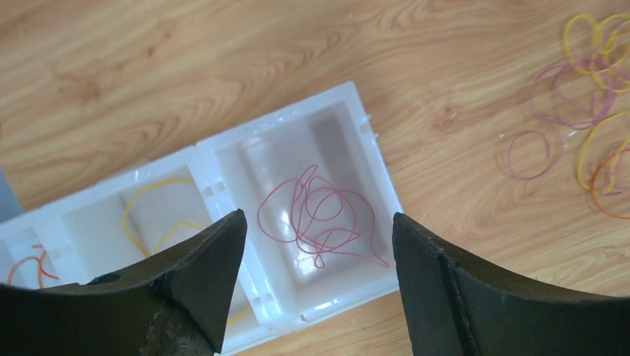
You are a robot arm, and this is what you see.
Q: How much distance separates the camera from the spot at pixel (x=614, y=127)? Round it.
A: Approximately 31 cm.
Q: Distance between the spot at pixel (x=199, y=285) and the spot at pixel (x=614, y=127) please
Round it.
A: approx 40 cm
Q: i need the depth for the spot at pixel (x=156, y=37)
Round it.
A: It's about 29 cm away.
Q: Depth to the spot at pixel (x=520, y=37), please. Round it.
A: Approximately 30 cm.
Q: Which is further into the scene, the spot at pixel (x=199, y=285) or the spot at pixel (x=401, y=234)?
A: The spot at pixel (x=401, y=234), I'd say.
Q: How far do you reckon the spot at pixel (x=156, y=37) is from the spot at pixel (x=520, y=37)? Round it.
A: It comes to 34 cm.
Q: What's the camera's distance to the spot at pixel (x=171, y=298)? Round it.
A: It's 7 cm away.
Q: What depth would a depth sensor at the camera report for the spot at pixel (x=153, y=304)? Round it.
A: It's roughly 7 cm from the lens.
